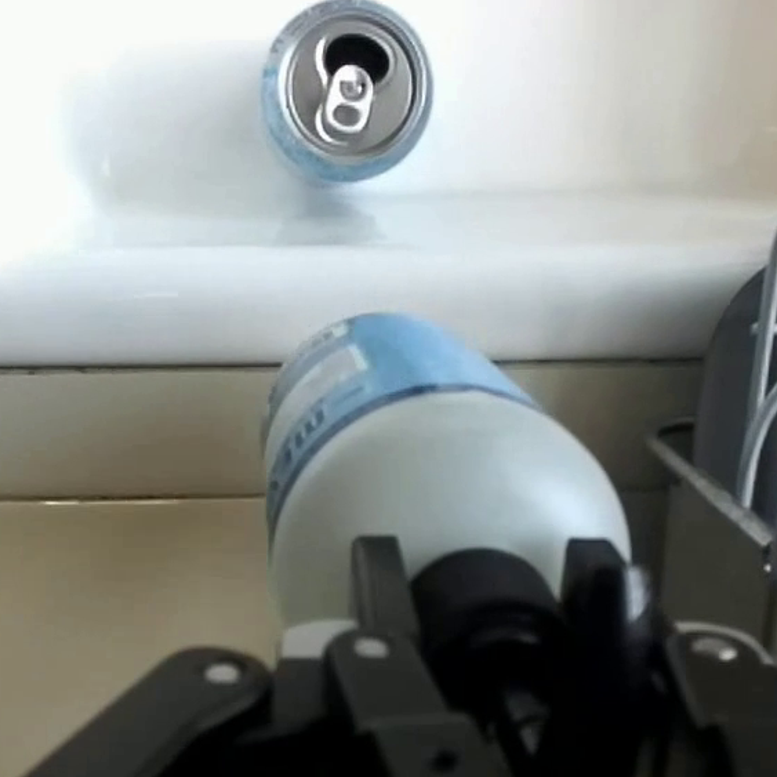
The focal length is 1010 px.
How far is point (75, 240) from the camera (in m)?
0.33
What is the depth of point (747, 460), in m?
0.25
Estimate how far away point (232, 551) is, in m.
0.35
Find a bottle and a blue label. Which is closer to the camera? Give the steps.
Bottle: pixel (420, 453), depth ≈ 17.7 cm
Blue label: pixel (382, 359), depth ≈ 20.9 cm
Comparison: 17.7 < 20.9
Closer to the camera: bottle
